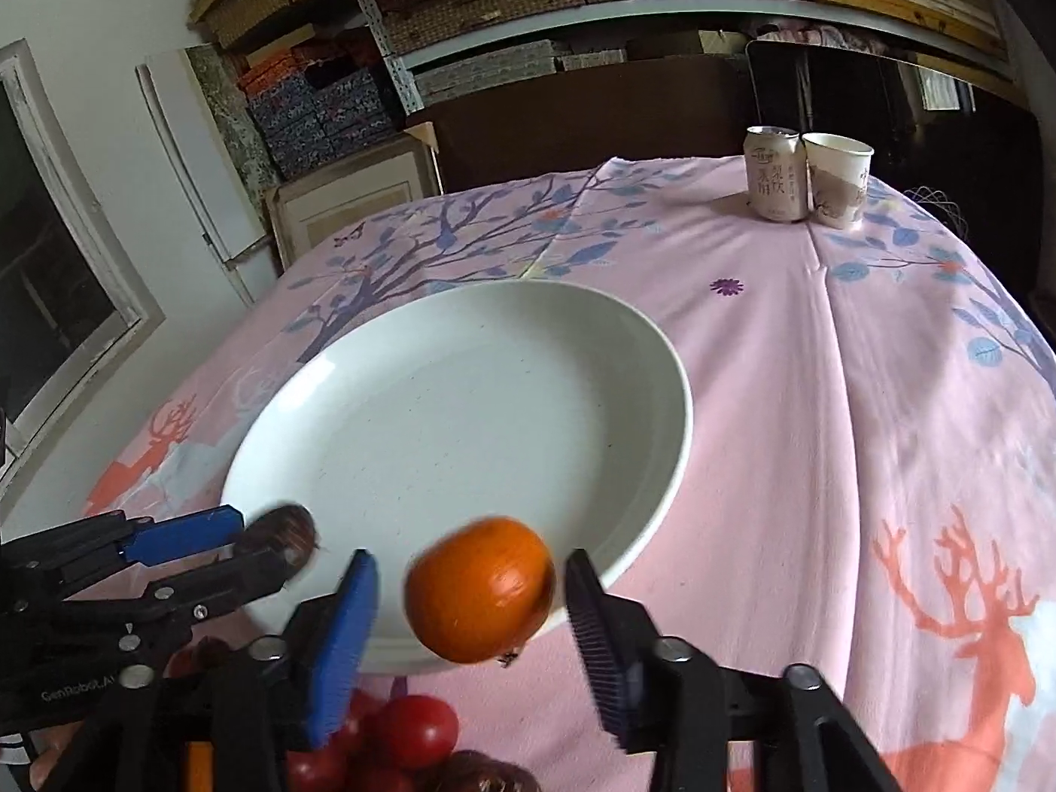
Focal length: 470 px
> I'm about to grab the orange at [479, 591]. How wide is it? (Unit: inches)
~1.4 in
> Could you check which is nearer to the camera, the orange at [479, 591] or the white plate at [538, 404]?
The orange
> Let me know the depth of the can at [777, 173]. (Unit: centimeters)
~30.5 cm
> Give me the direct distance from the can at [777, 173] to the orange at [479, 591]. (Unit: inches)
~17.7 in
